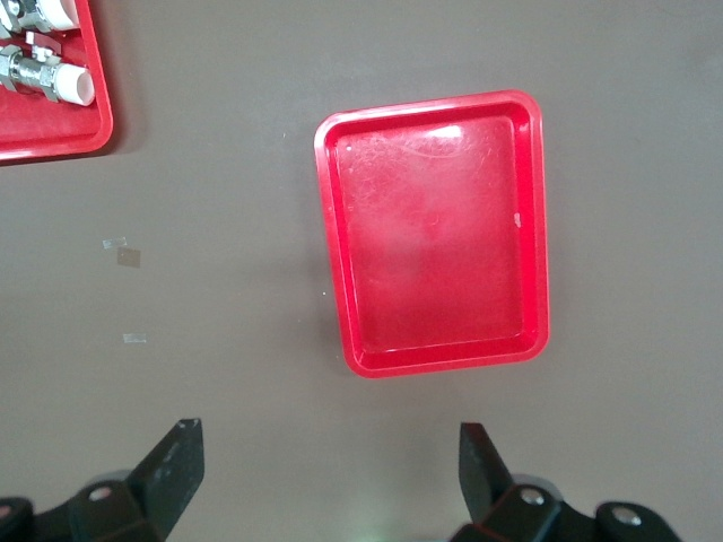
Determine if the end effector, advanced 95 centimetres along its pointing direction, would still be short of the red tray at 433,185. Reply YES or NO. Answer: NO
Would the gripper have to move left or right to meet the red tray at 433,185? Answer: My answer: right.
